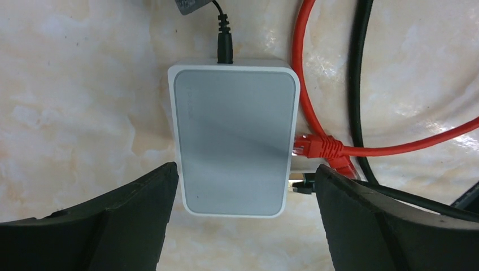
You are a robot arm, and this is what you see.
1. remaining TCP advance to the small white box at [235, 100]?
I'd say 1.7 cm.
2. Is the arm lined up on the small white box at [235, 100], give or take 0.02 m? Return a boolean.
false
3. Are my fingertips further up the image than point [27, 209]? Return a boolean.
True.
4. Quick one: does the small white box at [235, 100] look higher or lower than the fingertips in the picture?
The small white box at [235, 100] is higher in the picture.
